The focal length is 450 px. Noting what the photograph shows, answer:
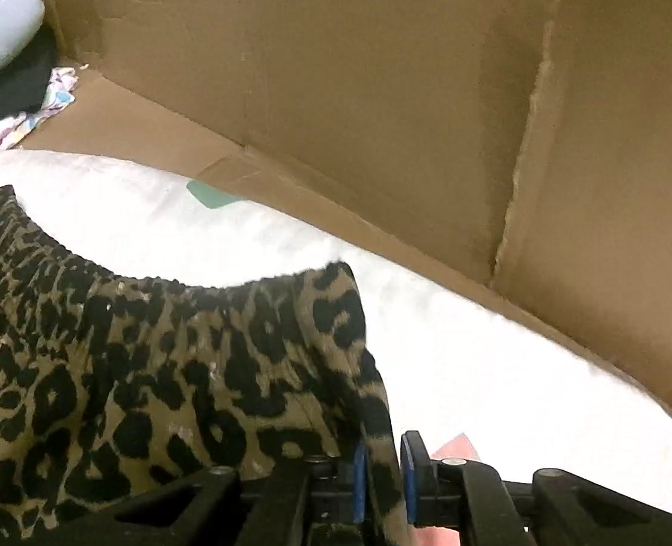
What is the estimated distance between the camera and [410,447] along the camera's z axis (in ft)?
0.348

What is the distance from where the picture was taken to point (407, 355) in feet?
0.593

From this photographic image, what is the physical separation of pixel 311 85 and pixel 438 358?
0.552 feet

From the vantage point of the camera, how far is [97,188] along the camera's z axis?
255 millimetres

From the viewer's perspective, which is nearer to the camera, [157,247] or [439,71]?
[439,71]

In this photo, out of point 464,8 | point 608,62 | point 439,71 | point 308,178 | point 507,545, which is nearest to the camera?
point 507,545

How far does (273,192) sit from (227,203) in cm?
3.6

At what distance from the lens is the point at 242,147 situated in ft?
1.080

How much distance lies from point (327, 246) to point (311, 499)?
0.151m

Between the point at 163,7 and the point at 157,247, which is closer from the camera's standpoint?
the point at 157,247

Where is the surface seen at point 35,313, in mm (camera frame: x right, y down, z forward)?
(-140, 13, 172)

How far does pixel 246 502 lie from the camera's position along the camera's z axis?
3.11 inches

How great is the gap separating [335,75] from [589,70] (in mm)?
138

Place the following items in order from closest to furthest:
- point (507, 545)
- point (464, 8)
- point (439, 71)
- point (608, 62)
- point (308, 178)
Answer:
point (507, 545), point (608, 62), point (464, 8), point (439, 71), point (308, 178)

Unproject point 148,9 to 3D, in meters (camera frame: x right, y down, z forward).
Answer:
(-0.165, -0.229, 0.311)

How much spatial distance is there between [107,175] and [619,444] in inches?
12.84

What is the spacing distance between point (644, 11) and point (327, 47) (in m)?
0.158

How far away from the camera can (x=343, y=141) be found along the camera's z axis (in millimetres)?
253

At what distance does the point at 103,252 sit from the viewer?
0.732ft

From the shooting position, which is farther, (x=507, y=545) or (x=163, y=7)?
(x=163, y=7)

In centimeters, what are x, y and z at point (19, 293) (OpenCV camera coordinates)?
(-16.2, 0.3, 18.5)

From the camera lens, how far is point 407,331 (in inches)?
7.41

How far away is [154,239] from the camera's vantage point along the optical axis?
22.5cm
